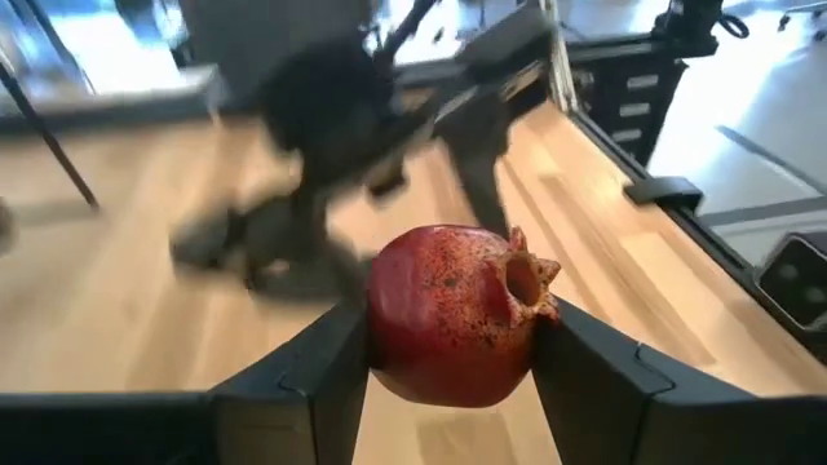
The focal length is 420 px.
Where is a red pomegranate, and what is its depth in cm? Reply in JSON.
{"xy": [452, 310], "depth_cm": 8.6}
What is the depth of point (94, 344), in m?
0.273
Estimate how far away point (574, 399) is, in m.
0.078
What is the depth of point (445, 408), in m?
0.228
